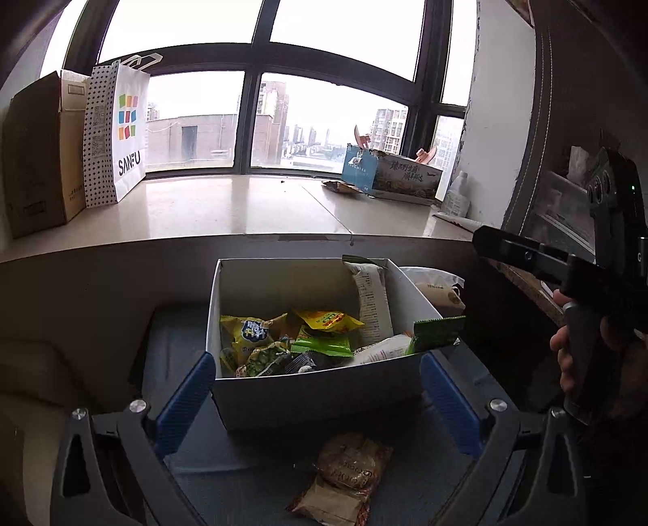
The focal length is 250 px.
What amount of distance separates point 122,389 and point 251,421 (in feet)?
1.829

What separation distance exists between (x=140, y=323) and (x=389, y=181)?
81.8 cm

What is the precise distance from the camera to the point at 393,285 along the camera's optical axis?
1.361 feet

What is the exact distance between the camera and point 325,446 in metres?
0.237

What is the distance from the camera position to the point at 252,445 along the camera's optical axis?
241 mm

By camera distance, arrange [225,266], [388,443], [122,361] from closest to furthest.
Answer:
[388,443], [225,266], [122,361]

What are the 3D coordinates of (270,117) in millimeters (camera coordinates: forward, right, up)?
(770, -181, 604)

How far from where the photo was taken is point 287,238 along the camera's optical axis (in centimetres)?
43.4

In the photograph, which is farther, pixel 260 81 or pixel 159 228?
pixel 260 81

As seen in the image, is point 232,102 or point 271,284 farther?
point 232,102

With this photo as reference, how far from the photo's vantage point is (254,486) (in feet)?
0.645

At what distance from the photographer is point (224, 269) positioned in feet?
1.147

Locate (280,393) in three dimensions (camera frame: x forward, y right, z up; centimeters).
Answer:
(21.7, -3.7, -10.6)

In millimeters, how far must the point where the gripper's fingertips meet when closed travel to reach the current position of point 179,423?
82

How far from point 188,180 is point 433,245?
76.2cm

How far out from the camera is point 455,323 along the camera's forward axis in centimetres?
25.6

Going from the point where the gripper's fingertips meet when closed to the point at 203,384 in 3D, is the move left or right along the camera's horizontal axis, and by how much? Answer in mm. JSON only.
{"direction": "left", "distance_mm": 50}

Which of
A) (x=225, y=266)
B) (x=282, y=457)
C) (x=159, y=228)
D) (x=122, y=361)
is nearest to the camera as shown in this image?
(x=282, y=457)

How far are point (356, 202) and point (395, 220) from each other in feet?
0.452

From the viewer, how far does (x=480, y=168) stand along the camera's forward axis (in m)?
0.672

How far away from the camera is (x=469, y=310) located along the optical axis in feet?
2.694

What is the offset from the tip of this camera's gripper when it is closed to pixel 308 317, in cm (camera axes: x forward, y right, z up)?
(23.9, -1.6, -2.1)

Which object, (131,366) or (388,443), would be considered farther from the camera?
(131,366)

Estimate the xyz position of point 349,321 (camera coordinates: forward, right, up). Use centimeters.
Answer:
(34.8, 4.3, -5.8)

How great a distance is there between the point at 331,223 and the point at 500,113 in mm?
732

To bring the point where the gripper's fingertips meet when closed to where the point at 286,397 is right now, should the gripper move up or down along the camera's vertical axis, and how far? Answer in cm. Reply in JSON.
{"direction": "down", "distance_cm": 8.1}

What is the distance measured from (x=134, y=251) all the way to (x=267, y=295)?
0.250 meters
